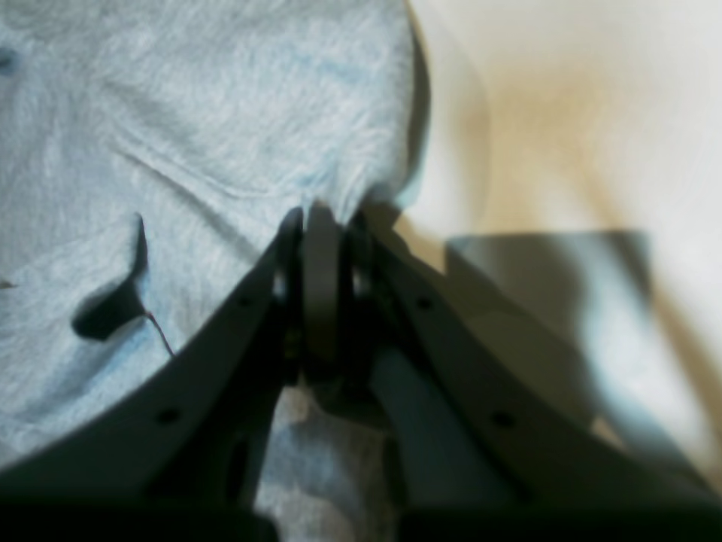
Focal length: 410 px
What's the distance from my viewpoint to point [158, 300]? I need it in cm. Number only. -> 14.2
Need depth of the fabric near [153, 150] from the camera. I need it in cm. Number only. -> 14.0
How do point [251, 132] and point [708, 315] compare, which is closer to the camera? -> point [708, 315]
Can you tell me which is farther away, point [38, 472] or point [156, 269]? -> point [156, 269]
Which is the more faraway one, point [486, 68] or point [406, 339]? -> point [486, 68]
